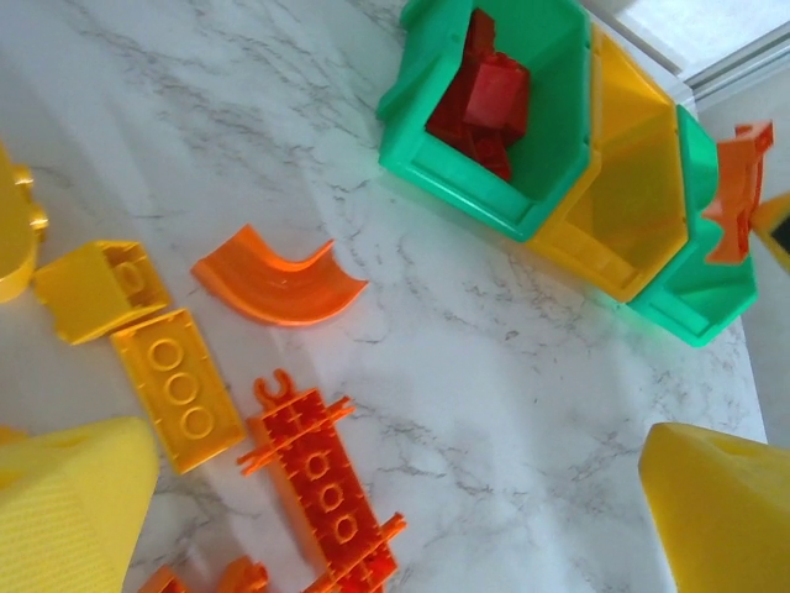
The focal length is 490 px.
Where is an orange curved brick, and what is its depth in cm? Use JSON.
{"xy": [278, 278], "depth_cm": 24.0}
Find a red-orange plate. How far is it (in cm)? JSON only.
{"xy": [324, 488], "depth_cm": 21.7}
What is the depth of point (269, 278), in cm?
23.7
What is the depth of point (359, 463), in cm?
25.6
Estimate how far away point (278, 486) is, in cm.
22.0
